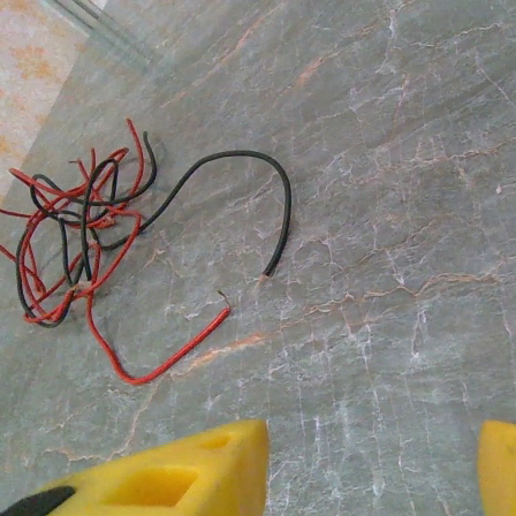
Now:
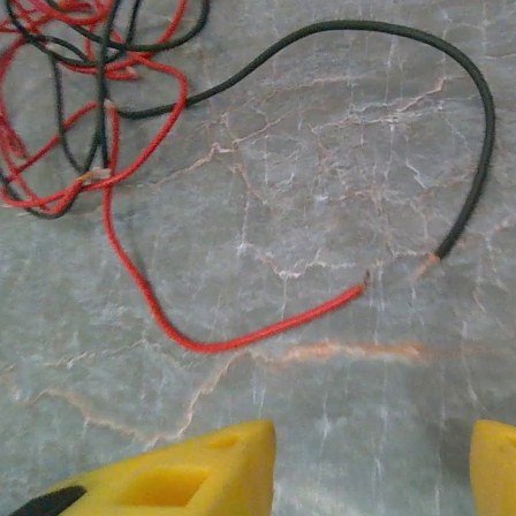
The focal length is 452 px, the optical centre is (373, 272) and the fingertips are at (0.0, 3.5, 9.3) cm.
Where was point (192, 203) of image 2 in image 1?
[142, 290]
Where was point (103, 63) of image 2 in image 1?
[85, 215]
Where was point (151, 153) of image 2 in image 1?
[117, 265]
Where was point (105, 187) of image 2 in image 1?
[88, 293]
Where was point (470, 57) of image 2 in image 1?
[285, 158]
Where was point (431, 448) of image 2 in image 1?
[264, 395]
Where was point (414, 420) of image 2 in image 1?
[255, 381]
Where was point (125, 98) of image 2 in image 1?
[107, 238]
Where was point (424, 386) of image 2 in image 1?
[261, 357]
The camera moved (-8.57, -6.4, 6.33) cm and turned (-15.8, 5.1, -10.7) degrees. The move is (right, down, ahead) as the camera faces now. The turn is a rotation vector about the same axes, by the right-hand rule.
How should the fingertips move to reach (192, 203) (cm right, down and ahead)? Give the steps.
In image 1: (142, 290)
Lens distortion: small
With the camera's turn undone = (142, 290) rotated by (15.8, -5.1, 10.7) degrees = (90, 109)
Parallax in x = 90 - 192 = -102 px
Pixels from centre = 90 - 373 = -283 px
Depth = (focal length * move right - pixels from centre * move ahead) / parallax = (452 * (-8.57) - (-283) * 6.33) / (-102) = (-3873.64 - (-1791.39)) / (-102) = -2082.25 / (-102) = 20.4 cm
Right of the camera = (x - centre x) * depth / focal length = (192 - 373) * 20.4 / 452 = -8.2 cm
Down from the camera = (y - centre y) * depth / focal length = (203 - 272) * 20.4 / 452 = -3.1 cm
Offset = (right, down, depth) - fingertips = (-8.2, -3.1, 20.4) - (0.0, 3.5, 9.3) = (-8.2, -6.6, 11.1) cm
Would closing now pinch that exact spot? no
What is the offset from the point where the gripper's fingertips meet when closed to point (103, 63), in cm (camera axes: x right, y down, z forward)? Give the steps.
In image 1: (85, 215)
Lens distortion: small
With the camera's turn undone = (85, 215) rotated by (15.8, -5.1, 10.7) degrees = (23, 4)
Parallax in x = 23 - 103 = -80 px
Pixels from centre = 23 - 373 = -350 px
Depth = (focal length * move right - pixels from centre * move ahead) / parallax = (452 * (-8.57) - (-350) * 6.33) / (-80) = (-3873.64 - (-2215.5)) / (-80) = -1658.14 / (-80) = 20.7 cm
Right of the camera ~ -12.6 cm
Down from the camera ~ -9.6 cm
Offset = (right, down, depth) - fingertips = (-12.6, -9.6, 20.7) - (0.0, 3.5, 9.3) = (-12.6, -13.1, 11.4) cm
Would closing now pinch that exact spot? no
